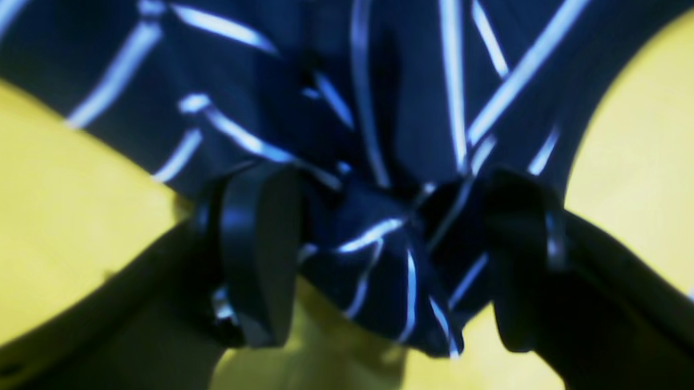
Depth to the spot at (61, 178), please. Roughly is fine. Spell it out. fourteen centimetres
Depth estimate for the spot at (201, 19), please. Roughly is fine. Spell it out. thirteen centimetres
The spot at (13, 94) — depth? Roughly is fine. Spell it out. thirteen centimetres
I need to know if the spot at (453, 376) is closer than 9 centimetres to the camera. no
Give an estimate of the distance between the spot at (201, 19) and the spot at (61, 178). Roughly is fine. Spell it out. seven centimetres
